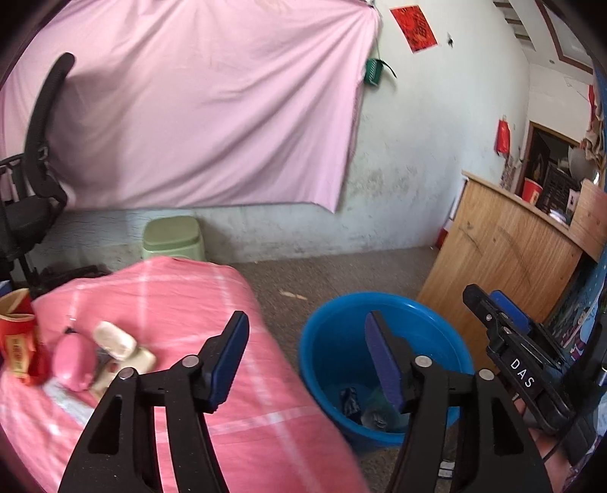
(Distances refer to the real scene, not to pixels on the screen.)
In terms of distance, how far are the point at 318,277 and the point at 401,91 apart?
3.735 feet

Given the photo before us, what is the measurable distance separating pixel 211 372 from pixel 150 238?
0.820 meters

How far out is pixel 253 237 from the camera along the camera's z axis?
1122 mm

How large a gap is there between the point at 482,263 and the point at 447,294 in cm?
15.1

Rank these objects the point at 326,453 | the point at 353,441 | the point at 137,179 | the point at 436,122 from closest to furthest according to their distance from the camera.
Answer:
the point at 326,453 → the point at 353,441 → the point at 137,179 → the point at 436,122

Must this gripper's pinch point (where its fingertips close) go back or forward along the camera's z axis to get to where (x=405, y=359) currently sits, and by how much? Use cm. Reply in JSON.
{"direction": "back", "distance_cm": 5.7}

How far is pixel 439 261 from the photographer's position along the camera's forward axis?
0.617 metres

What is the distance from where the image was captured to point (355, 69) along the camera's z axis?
75.1cm

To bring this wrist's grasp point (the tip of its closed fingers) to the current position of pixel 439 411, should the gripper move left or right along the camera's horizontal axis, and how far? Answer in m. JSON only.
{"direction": "right", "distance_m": 0.039}

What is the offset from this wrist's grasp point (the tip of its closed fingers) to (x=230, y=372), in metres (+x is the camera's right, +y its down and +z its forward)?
(-0.029, 0.011, -0.051)

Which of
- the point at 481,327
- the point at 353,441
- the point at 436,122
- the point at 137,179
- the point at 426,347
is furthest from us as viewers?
the point at 436,122

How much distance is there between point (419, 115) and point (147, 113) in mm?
1403

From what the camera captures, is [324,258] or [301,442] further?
[324,258]

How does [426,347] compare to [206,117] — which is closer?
[426,347]

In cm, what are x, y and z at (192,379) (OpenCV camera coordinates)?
(-3.8, 4.2, 6.4)

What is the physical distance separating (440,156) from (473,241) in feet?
3.811

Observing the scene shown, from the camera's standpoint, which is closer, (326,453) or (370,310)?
(326,453)

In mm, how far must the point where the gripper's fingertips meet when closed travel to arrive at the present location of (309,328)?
189

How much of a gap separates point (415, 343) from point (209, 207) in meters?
0.924

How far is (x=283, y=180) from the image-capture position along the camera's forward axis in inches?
39.10

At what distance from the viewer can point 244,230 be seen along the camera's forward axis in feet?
3.541

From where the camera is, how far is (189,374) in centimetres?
6.4

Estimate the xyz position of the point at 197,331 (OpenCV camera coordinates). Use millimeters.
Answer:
(-107, 76, 206)

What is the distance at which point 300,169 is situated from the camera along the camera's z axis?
3.270 feet

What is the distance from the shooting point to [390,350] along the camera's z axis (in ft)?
0.261

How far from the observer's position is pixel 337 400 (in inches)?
16.58

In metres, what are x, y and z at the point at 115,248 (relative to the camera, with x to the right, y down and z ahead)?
(-0.880, -0.033, 0.818)
